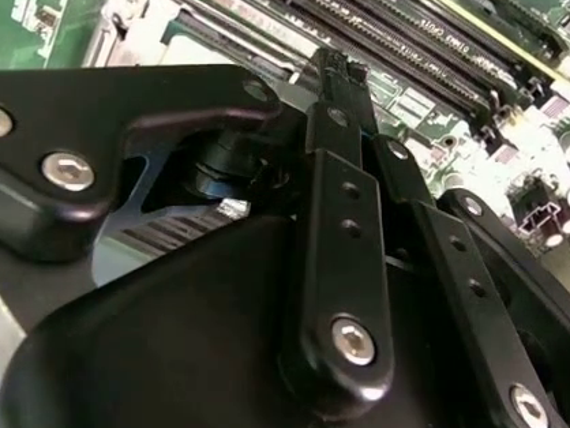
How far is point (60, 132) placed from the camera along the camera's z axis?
8.0cm

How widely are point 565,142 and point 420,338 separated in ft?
0.41

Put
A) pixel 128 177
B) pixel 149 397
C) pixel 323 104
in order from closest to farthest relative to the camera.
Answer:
1. pixel 149 397
2. pixel 128 177
3. pixel 323 104

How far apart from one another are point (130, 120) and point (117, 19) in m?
0.10

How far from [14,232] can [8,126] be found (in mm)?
15

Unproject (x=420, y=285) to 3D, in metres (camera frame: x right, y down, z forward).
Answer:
(0.024, 0.013, 0.097)

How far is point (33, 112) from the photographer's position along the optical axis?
0.08 meters

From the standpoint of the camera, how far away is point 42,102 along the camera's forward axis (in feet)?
0.27

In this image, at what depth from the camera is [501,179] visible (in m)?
0.20

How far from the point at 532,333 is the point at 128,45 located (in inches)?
5.56

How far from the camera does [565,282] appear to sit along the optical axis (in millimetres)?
201

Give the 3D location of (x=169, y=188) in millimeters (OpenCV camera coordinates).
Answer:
(-24, -5, 113)

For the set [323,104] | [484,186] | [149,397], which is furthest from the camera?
[484,186]

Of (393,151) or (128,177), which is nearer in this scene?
(128,177)

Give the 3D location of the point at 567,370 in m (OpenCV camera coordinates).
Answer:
(0.052, 0.029, 0.100)

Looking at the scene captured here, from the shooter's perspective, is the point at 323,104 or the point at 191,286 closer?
the point at 191,286

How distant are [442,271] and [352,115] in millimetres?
53

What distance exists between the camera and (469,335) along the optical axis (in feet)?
0.27

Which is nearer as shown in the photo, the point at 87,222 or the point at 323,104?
the point at 87,222

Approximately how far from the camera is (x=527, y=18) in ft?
0.51

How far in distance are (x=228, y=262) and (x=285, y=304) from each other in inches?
0.42

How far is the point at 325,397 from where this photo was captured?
0.216 ft

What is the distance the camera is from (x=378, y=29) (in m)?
0.16
